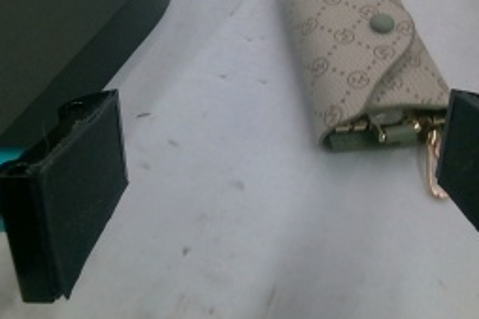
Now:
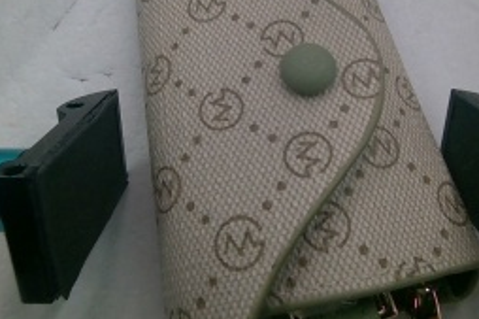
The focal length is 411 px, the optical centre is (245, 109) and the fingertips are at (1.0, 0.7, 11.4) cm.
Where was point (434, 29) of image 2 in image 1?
[435, 32]
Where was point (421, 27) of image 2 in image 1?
[428, 33]
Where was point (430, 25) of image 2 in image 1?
[433, 30]
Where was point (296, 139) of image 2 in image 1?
[378, 47]
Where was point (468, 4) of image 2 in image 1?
[454, 24]
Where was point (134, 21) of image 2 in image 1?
[277, 14]
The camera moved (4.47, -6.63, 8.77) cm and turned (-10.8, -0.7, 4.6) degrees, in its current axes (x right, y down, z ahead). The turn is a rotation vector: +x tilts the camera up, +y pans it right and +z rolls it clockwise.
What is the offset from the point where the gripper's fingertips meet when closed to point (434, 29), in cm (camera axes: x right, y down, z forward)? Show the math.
Same point in image 1: (435, 32)
Lens distortion: small
With the camera's turn undone = (435, 32) rotated by (10.8, 0.7, -4.6) degrees = (442, -69)
Shift in y = -69 - 29 = -98 px
Pixels from centre = -69 - 109 = -178 px
Depth = (focal length * move down - pixels from centre * move ahead) / shift = (411 * (-6.63) - (-178) * 8.77) / (-98) = (-2724.93 - (-1561.06)) / (-98) = -1163.87 / (-98) = 11.9 cm
Right of the camera = (x - centre x) * depth / focal length = (434 - 245) * 11.9 / 411 = 5.5 cm
Down from the camera = (y - centre y) * depth / focal length = (29 - 109) * 11.9 / 411 = -2.3 cm
Offset = (right, down, depth) - fingertips = (5.5, -2.3, 11.9) - (1.0, 0.7, 11.4) = (4.5, -3.0, 0.5) cm
Is that point where the fingertips would close? no
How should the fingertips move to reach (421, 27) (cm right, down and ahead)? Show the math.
Same point in image 1: (428, 33)
Lens distortion: small
With the camera's turn undone = (428, 33) rotated by (10.8, 0.7, -4.6) degrees = (435, -68)
Shift in y = -68 - 27 = -95 px
Pixels from centre = -68 - 109 = -177 px
Depth = (focal length * move down - pixels from centre * move ahead) / shift = (411 * (-6.63) - (-177) * 8.77) / (-95) = (-2724.93 - (-1552.29)) / (-95) = -1172.64 / (-95) = 12.3 cm
Right of the camera = (x - centre x) * depth / focal length = (421 - 245) * 12.3 / 411 = 5.3 cm
Down from the camera = (y - centre y) * depth / focal length = (27 - 109) * 12.3 / 411 = -2.5 cm
Offset = (right, down, depth) - fingertips = (5.3, -2.5, 12.3) - (1.0, 0.7, 11.4) = (4.3, -3.2, 0.9) cm
Is that point where the fingertips would close? no
